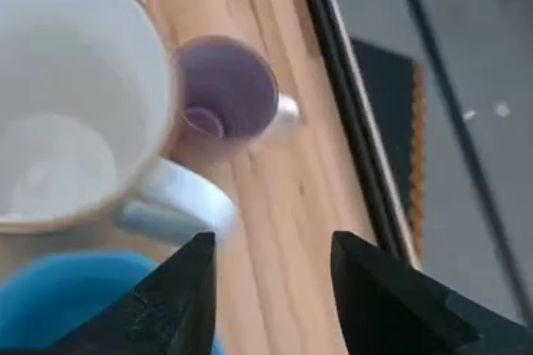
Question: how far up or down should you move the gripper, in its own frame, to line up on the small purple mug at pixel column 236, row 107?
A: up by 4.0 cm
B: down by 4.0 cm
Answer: B: down by 4.0 cm

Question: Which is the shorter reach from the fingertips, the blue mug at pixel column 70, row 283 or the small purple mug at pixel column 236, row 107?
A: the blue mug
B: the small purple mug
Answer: A: the blue mug

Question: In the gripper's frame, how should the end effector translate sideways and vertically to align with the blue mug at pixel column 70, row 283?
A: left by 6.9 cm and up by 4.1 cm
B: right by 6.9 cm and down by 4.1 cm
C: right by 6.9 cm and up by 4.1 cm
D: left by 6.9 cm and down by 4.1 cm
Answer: D: left by 6.9 cm and down by 4.1 cm

